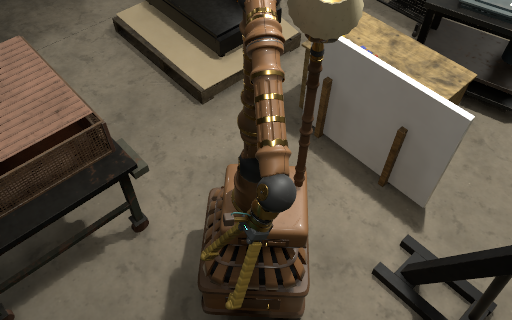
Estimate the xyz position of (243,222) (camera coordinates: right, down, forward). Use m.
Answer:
(-0.031, 0.154, 1.130)

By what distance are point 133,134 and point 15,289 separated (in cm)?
117.6

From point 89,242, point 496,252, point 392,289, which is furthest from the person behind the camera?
point 89,242

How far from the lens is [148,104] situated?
10.714ft

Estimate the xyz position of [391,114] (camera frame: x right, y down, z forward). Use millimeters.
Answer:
(740, -248, 2500)

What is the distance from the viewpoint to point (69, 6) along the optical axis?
157.78 inches

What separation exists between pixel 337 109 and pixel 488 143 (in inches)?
43.30

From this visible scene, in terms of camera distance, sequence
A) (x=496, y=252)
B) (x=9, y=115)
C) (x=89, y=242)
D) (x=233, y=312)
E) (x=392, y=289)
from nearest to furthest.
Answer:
1. (x=496, y=252)
2. (x=9, y=115)
3. (x=233, y=312)
4. (x=392, y=289)
5. (x=89, y=242)

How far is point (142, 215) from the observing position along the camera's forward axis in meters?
2.52

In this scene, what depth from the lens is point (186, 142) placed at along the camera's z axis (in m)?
3.05

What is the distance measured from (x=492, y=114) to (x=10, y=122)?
301.4 cm

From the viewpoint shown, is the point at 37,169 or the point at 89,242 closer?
the point at 37,169

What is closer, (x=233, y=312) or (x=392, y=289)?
(x=233, y=312)

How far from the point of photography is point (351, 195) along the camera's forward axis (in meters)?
2.80

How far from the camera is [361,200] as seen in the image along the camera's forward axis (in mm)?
2774

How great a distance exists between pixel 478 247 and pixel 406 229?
1.315ft

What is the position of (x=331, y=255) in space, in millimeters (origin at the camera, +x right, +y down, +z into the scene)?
(420, 531, 2545)

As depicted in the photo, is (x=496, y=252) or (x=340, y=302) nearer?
(x=496, y=252)

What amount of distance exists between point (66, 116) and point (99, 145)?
0.20 meters

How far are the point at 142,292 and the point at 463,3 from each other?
2.53 metres

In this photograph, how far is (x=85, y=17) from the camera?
3909 millimetres

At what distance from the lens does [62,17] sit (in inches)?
153.76

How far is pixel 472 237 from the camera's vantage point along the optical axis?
262.4 cm
